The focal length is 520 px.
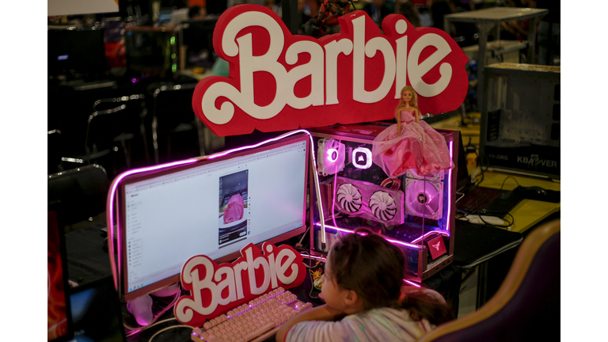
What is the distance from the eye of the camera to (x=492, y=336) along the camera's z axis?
89cm

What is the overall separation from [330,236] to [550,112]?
147 cm

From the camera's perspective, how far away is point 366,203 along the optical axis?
1.64m

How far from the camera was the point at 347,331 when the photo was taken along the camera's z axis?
1111 millimetres

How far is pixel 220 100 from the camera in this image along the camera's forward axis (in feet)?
4.60

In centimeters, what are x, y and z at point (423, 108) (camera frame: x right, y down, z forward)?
(42, -22, 182)

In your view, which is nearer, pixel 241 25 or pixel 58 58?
pixel 241 25

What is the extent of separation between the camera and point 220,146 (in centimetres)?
527

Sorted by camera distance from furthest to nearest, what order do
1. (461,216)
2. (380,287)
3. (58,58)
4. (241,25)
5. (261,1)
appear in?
1. (261,1)
2. (58,58)
3. (461,216)
4. (241,25)
5. (380,287)

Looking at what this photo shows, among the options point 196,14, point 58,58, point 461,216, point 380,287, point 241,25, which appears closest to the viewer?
point 380,287

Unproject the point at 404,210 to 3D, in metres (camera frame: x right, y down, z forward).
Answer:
(0.32, 0.12, 1.64)

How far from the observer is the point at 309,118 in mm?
1610

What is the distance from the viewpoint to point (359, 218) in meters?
1.74

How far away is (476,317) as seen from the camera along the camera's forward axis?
895 millimetres

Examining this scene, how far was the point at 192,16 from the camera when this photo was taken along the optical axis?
664 cm

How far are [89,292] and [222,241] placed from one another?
1.18ft

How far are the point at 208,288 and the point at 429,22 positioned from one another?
649 centimetres

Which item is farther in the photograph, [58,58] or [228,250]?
[58,58]

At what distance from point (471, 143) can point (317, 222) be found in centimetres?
137

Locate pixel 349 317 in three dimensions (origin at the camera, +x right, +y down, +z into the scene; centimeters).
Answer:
(10, 32, 113)

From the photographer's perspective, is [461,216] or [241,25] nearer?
[241,25]

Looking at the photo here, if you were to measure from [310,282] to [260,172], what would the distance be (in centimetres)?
38

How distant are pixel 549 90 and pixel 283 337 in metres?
1.95
